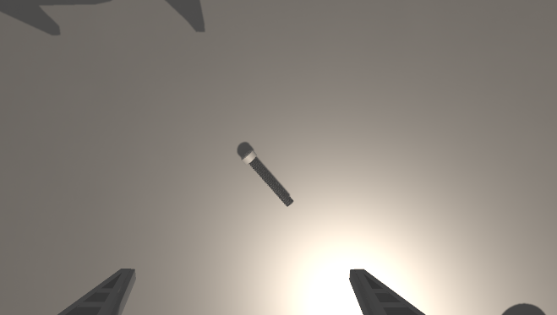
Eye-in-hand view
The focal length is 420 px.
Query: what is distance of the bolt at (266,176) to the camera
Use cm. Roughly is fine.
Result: 26 centimetres
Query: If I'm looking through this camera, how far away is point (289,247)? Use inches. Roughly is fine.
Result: 11 inches
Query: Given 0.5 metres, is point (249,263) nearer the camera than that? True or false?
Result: true
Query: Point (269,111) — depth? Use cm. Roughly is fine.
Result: 26 centimetres
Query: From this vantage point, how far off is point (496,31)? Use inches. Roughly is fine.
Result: 11 inches
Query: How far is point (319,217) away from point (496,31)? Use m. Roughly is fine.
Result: 0.16 metres
